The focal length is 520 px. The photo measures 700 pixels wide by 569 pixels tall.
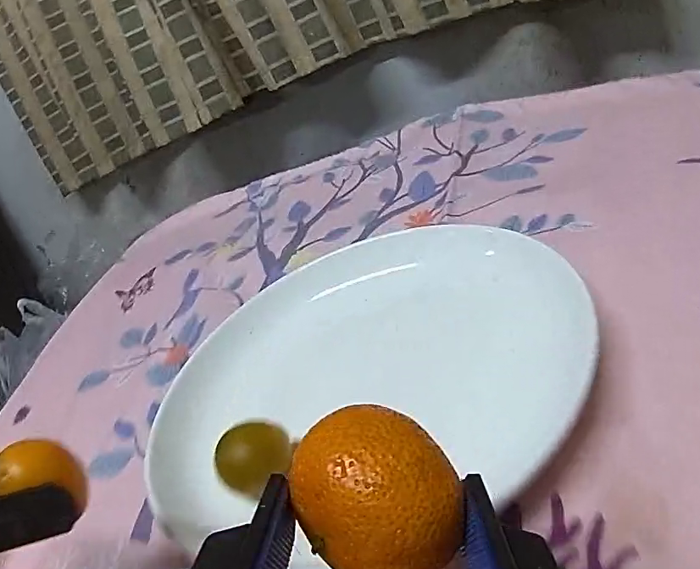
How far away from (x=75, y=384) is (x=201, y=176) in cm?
83.1

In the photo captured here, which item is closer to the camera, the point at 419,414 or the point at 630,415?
the point at 630,415

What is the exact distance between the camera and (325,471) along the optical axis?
0.10 metres

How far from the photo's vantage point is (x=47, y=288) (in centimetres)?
146.2

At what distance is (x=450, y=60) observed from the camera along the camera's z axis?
0.94 meters

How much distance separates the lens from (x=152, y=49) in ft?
2.97

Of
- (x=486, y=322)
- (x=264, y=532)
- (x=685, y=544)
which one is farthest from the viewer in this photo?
(x=486, y=322)

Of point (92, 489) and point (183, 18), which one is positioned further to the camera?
point (183, 18)

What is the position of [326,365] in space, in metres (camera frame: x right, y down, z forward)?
(-0.015, 0.050, 0.320)

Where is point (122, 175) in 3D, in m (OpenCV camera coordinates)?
(-0.590, -0.296, 1.254)

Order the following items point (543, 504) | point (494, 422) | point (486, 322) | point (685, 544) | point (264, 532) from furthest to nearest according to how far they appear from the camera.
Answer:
point (486, 322), point (494, 422), point (543, 504), point (685, 544), point (264, 532)

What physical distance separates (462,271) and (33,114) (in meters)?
1.26

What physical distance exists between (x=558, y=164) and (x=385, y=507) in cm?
39.6

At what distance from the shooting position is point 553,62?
2.907 feet

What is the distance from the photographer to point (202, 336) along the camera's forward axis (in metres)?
0.42

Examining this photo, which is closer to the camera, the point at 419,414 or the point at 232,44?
the point at 419,414

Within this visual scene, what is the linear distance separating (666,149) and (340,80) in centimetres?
76.1

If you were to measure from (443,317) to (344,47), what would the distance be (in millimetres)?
719

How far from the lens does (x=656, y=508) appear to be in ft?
0.52

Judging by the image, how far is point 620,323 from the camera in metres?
0.25

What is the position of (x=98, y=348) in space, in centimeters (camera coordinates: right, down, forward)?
(-26.5, 6.0, 50.2)

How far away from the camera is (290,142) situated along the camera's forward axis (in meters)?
1.11

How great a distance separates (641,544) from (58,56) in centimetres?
129.5
